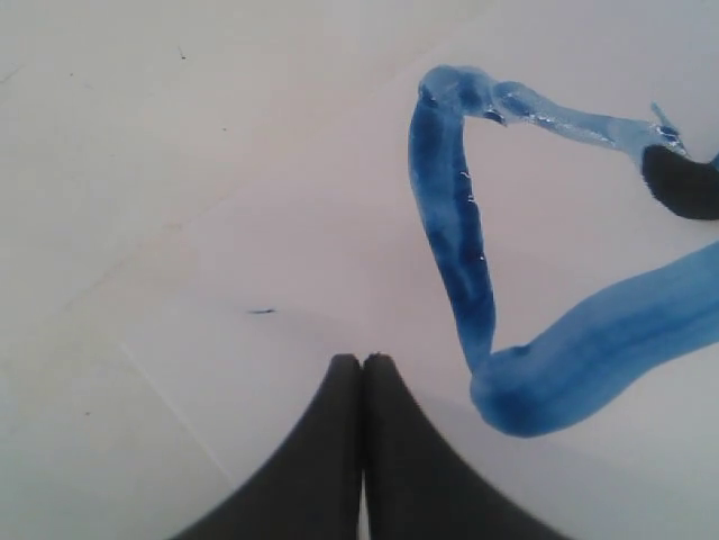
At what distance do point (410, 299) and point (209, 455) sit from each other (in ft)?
0.216

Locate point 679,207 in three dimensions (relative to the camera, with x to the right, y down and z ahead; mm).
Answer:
(99, -12, 171)

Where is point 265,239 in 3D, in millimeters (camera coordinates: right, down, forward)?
(-28, -2, 168)

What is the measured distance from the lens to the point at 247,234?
0.555ft

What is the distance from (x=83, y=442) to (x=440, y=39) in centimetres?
18.0

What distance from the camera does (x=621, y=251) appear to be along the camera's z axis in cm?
16.4

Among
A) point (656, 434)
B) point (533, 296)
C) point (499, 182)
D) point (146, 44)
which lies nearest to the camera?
point (656, 434)

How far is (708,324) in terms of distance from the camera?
0.151m

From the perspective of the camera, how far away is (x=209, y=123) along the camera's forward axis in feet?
0.634

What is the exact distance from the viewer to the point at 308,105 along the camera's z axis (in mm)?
197

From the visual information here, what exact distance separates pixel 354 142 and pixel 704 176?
11.2 centimetres

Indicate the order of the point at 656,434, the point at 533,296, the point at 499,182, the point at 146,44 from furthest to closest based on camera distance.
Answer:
the point at 146,44, the point at 499,182, the point at 533,296, the point at 656,434

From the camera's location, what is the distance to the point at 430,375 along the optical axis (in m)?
0.145

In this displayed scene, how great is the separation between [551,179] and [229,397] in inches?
4.65

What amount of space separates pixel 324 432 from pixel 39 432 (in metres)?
0.096

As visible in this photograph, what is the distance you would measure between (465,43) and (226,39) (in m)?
0.092

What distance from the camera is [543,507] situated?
0.128 m

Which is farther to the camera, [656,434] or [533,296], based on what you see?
[533,296]

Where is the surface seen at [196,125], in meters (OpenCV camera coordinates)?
(-0.056, -0.042, 0.193)

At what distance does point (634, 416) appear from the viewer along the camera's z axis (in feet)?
0.454

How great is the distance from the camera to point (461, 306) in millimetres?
155

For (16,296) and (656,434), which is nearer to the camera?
(656,434)

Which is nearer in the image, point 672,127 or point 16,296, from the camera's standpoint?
point 16,296
